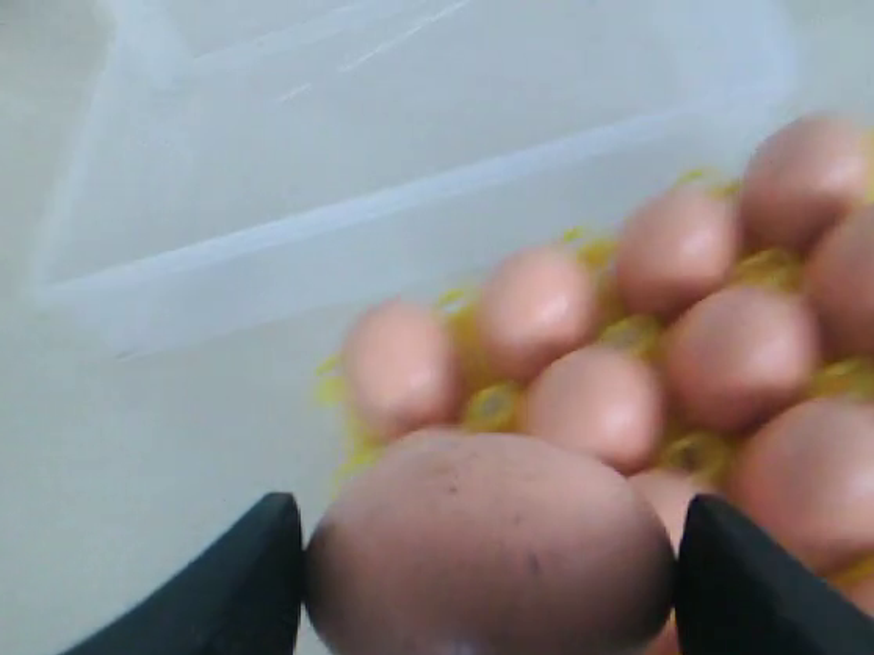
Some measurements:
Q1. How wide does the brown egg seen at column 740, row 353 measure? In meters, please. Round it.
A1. 0.05 meters

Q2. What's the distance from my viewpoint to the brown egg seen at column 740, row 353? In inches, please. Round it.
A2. 9 inches

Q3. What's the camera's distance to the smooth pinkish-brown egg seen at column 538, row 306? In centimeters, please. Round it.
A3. 26 centimeters

